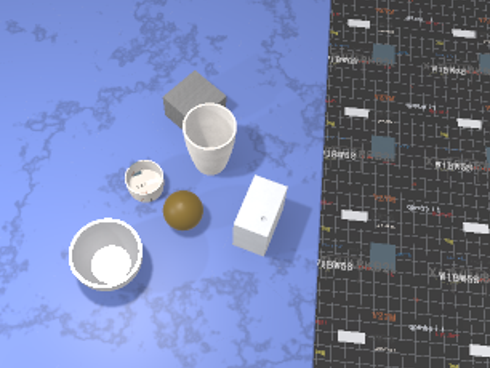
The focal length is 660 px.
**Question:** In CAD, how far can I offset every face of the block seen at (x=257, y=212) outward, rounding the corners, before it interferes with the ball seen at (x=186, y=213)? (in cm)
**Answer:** 5.1

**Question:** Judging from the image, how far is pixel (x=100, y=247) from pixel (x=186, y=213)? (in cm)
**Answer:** 13.4

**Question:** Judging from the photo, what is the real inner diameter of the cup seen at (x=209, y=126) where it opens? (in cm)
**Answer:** 6.8

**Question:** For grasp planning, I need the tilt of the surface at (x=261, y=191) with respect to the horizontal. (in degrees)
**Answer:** 0

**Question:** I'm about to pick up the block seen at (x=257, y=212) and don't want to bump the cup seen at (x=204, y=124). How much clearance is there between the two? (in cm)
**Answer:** 5.1

